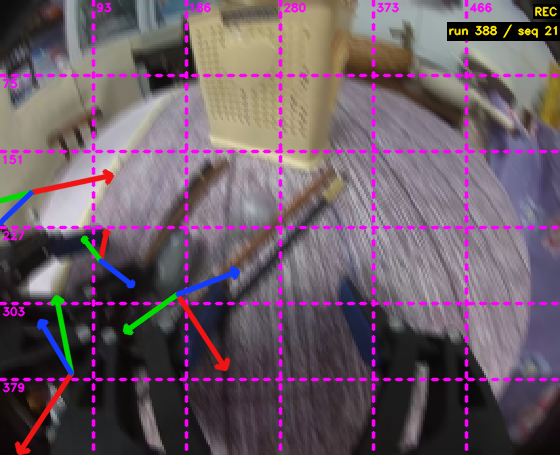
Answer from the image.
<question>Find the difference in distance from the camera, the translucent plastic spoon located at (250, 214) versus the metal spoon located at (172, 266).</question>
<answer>3.0 centimeters</answer>
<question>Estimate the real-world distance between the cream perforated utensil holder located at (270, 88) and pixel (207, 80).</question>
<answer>7.0 centimeters</answer>
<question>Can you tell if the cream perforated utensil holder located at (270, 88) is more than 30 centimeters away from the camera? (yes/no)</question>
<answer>no</answer>
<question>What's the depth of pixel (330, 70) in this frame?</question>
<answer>12.5 centimeters</answer>
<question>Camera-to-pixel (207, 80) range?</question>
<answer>16.4 centimeters</answer>
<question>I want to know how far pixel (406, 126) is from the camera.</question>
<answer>28.5 centimeters</answer>
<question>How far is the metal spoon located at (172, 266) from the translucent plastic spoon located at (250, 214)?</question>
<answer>6.3 centimeters</answer>
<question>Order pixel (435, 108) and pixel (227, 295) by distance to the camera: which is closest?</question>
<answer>pixel (227, 295)</answer>
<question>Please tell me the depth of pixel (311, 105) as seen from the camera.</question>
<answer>14.6 centimeters</answer>
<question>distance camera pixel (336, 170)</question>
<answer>19.8 centimeters</answer>
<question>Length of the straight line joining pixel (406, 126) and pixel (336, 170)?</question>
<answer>20.9 centimeters</answer>
